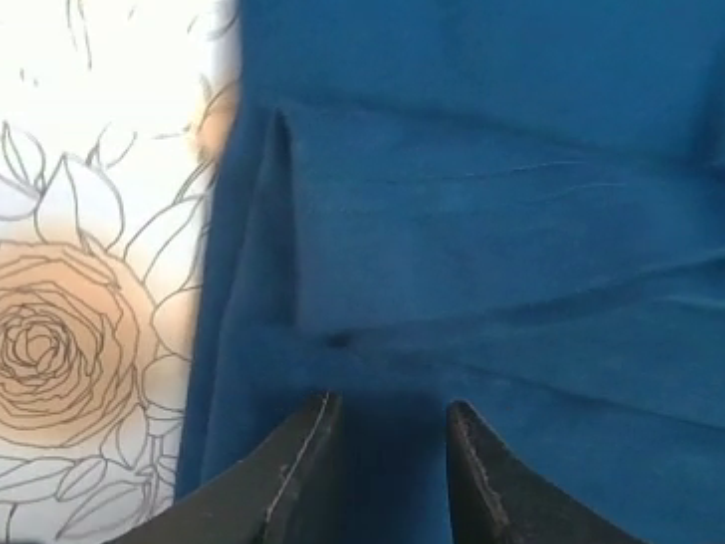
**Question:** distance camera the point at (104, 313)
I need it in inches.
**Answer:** 5.8 inches or so.

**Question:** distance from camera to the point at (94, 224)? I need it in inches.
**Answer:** Looks like 5.8 inches.

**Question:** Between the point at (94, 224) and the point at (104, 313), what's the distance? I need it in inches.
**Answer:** Roughly 0.7 inches.

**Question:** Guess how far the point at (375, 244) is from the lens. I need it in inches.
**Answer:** Roughly 6.0 inches.

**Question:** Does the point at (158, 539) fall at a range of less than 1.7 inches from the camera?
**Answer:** no

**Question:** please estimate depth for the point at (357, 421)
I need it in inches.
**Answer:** Estimated at 6.2 inches.

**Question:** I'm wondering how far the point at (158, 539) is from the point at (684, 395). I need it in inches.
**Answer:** It's about 5.0 inches.

